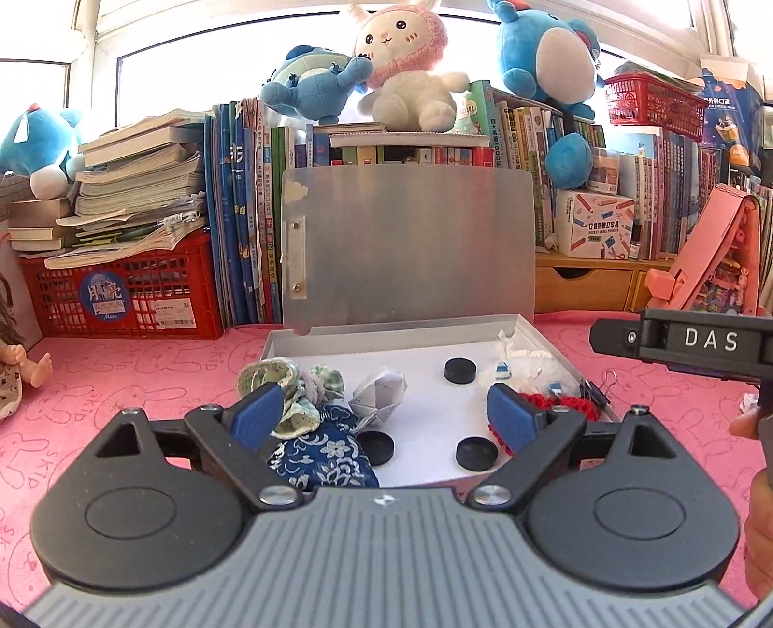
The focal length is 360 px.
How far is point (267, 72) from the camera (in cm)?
53.8
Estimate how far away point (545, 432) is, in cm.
8.3
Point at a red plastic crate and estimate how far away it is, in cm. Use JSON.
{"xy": [154, 293], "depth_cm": 41.3}
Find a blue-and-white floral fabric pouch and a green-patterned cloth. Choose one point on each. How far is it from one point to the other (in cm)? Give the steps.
Blue-and-white floral fabric pouch: at (328, 456), depth ≈ 22.7 cm
Green-patterned cloth: at (318, 387), depth ≈ 29.4 cm
Offset in the image plane ≈ 3.8 cm
Depth offset = 29.4 - 22.7 = 6.7 cm
Total distance = sqrt(offset in the image plane^2 + depth offset^2) = sqrt(3.8^2 + 6.7^2) = 7.7 cm
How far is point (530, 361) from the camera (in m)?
0.287
